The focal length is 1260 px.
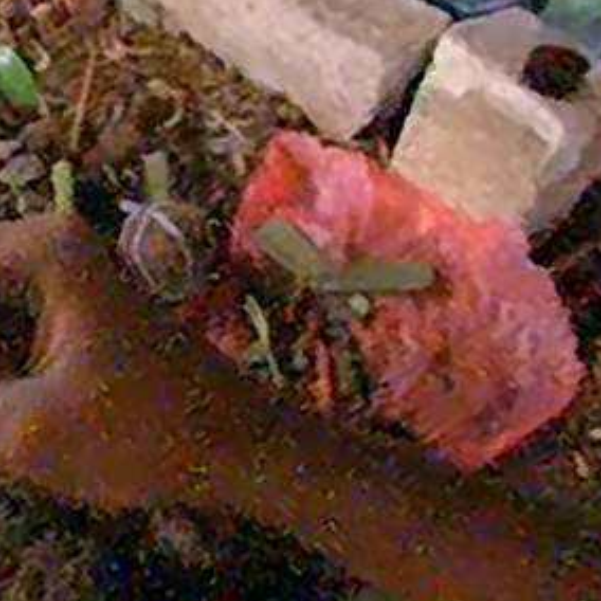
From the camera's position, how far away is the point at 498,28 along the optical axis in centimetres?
102.6

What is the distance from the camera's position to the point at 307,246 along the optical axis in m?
1.078

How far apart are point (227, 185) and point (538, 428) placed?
1.137 ft

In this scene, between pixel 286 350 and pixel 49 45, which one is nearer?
pixel 286 350

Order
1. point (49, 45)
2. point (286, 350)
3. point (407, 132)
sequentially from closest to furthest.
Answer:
point (286, 350) → point (407, 132) → point (49, 45)

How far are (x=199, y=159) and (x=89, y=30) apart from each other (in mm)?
187

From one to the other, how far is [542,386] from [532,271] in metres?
0.095

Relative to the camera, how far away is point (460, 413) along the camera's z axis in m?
0.971

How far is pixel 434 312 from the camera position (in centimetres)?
102.5

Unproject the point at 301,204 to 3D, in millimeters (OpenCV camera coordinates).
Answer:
(1, -84, 1100)

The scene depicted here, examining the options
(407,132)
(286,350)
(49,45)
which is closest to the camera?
(286,350)

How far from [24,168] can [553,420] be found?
0.510 m

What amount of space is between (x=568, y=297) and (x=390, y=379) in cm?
15.5

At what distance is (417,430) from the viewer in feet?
3.161

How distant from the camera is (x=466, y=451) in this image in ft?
3.136

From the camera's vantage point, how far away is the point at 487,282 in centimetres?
102.5

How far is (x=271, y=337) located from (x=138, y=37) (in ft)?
1.231

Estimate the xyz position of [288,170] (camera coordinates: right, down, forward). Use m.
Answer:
(-0.011, -0.115, 1.116)

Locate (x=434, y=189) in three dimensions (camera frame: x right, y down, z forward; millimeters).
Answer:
(112, -93, 1066)

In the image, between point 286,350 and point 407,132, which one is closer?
point 286,350

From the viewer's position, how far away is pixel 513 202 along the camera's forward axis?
1.010 m

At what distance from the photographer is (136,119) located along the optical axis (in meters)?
1.145
